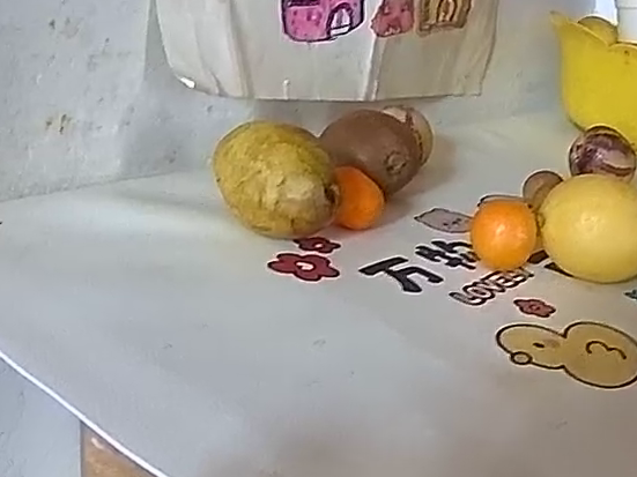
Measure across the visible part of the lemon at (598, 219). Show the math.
Real size: about 5.3 cm
Edges: (598, 173), (598, 282)
Size in pixels = 282 - 173 = 109 px
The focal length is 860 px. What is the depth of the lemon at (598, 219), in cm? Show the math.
Distance = focal length * real size / size in pixels = 860 * 5.3 / 109 = 41.8 cm
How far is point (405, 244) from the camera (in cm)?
42.8
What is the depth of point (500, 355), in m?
0.327
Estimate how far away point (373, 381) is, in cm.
29.5
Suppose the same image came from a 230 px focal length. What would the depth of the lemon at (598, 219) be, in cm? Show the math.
Distance = focal length * real size / size in pixels = 230 * 5.3 / 109 = 11.2 cm
